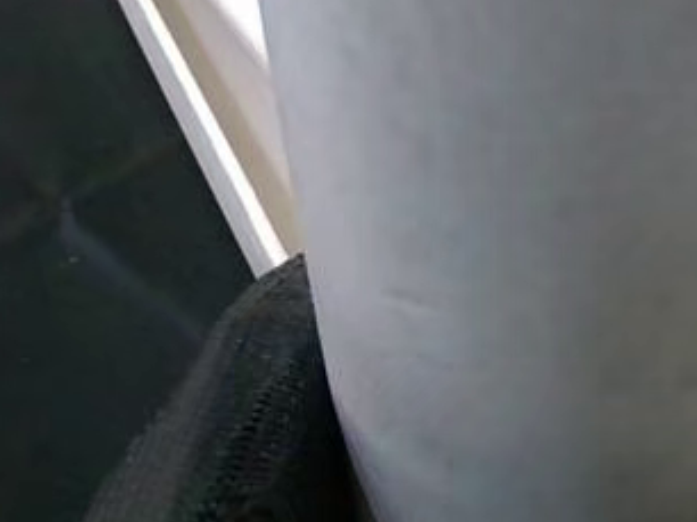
1. what is distance of the spot at pixel column 313, row 69 to the camera
Use a full sentence.
From the look of it, the spot at pixel column 313, row 69 is 0.052 meters from the camera.
2. what is distance of the spot at pixel column 201, row 411 to the camera
Use a full sentence.
From the look of it, the spot at pixel column 201, row 411 is 0.068 meters from the camera.
3. what is distance of the spot at pixel column 365, row 429 to the camera
Use a full sentence.
From the look of it, the spot at pixel column 365, row 429 is 0.067 meters from the camera.
4. what is distance of the spot at pixel column 625, row 327 to the camera
Use a full sentence.
From the look of it, the spot at pixel column 625, row 327 is 0.052 meters from the camera.
5. what is distance of the spot at pixel column 19, row 338 to the camera
Use a full sentence.
From the look of it, the spot at pixel column 19, row 338 is 0.224 meters from the camera.
6. what is distance of the spot at pixel column 392, row 393 to the camera
Use a full sentence.
From the look of it, the spot at pixel column 392, row 393 is 0.062 meters from the camera.
